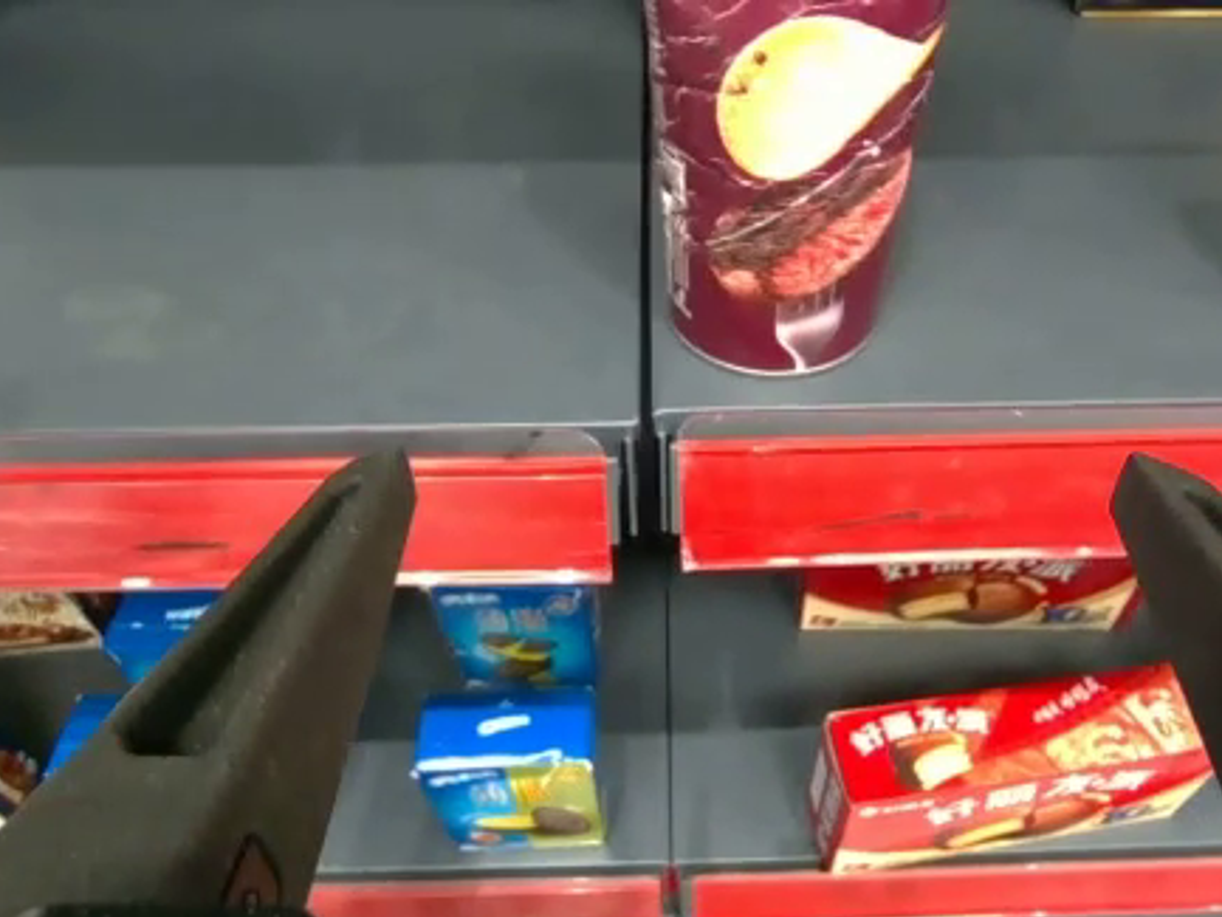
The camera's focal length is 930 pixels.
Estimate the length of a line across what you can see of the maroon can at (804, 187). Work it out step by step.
Actual span ≈ 6.4 cm
Endpoints: (661, 187), (904, 187)
Span in pixels = 904 - 661 = 243 px
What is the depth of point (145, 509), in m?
0.26
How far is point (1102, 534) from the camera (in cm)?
27.2
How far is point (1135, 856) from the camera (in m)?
0.57
